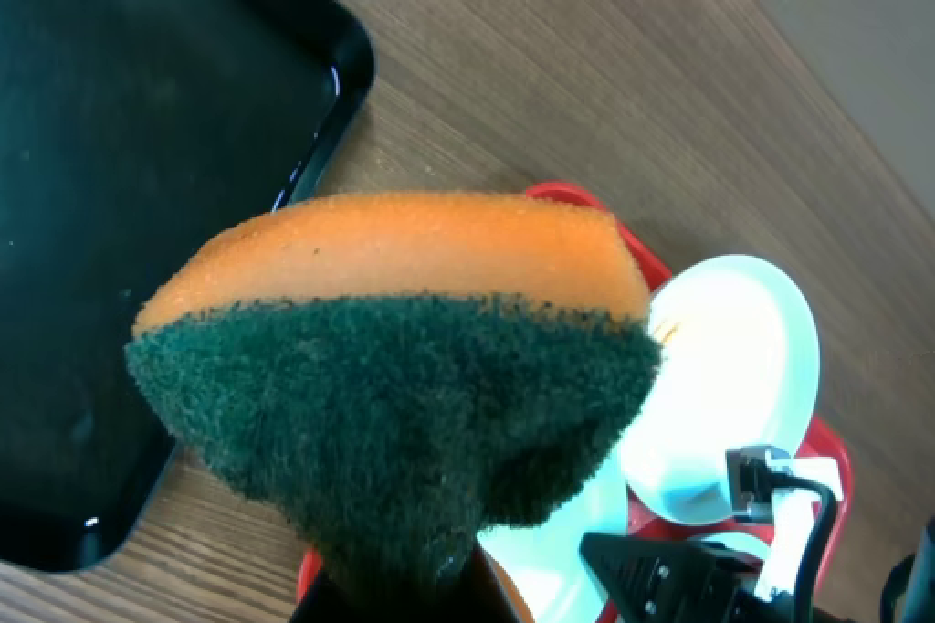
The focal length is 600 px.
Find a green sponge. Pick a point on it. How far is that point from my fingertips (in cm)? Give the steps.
Where the fingertips would meet: pixel (404, 540), depth ~ 9.5 cm
Green sponge: pixel (415, 417), depth ~ 6.6 cm
Ahead = object depth - fingertip depth = 6.6 - 9.5 = -2.9 cm
Right of the fingertips ~ 0.1 cm
Down from the fingertips ~ -2.4 cm
Straight-line distance = sqrt(ahead**2 + right**2 + down**2) = sqrt((-2.9)**2 + 0.1**2 + (-2.4)**2) = 3.8 cm
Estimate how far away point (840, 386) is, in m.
0.50
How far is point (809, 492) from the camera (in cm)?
29.7
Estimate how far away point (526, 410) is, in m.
0.07
